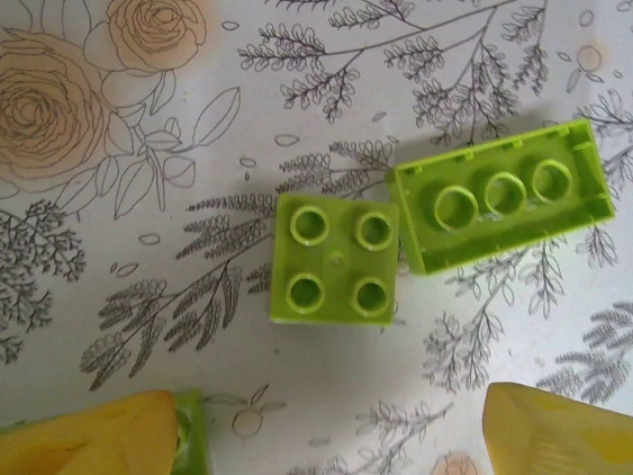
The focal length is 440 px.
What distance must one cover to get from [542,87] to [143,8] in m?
0.126

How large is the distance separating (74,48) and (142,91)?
0.021 m

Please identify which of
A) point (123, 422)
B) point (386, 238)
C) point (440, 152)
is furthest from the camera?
point (440, 152)

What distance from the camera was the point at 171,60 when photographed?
12.5 cm

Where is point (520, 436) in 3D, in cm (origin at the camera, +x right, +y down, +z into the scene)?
(3.6, 3.5, 7.6)

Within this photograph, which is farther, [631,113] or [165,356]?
[631,113]

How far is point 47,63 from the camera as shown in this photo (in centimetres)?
12.0

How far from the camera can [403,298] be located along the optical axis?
13.1cm

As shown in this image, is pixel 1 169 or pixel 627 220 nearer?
pixel 1 169

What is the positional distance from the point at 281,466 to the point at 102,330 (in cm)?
6.3

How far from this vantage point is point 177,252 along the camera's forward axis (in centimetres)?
12.2

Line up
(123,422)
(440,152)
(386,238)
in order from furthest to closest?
(440,152), (386,238), (123,422)

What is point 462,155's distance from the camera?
12.5 centimetres

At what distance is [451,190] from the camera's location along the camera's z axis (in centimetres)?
12.3

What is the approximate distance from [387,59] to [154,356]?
111 mm

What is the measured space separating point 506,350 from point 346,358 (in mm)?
51

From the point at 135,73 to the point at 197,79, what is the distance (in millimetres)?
17

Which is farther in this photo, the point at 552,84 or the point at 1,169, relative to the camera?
the point at 552,84

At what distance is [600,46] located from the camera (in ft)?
0.485

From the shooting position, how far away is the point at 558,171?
0.130 metres

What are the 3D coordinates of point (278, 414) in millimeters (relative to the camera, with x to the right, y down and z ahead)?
(-11, 51, 124)

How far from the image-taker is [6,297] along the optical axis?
0.376 feet

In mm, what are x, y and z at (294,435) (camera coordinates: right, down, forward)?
(-6, 57, 124)
